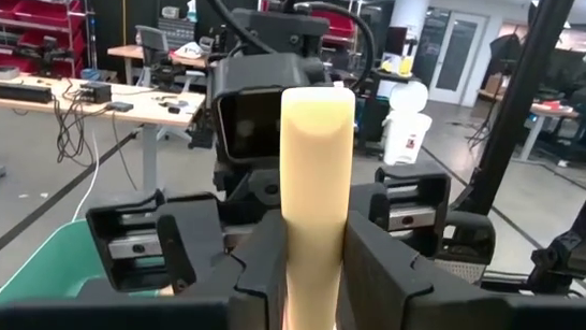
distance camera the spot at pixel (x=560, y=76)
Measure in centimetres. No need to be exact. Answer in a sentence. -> The spot at pixel (x=560, y=76) appears at a camera distance of 484 centimetres.
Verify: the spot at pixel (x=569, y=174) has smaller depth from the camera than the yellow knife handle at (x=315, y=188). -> no
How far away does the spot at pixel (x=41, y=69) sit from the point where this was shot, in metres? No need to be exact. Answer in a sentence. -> The spot at pixel (x=41, y=69) lies at roughly 2.28 metres from the camera.
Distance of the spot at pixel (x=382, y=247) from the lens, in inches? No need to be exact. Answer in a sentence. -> Looking through the camera, the spot at pixel (x=382, y=247) is about 3 inches away.
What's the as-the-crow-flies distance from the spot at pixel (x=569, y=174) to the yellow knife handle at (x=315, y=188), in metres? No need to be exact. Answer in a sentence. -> The estimated distance from the yellow knife handle at (x=315, y=188) to the spot at pixel (x=569, y=174) is 5.71 metres.
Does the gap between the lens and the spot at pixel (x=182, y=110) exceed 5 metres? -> no
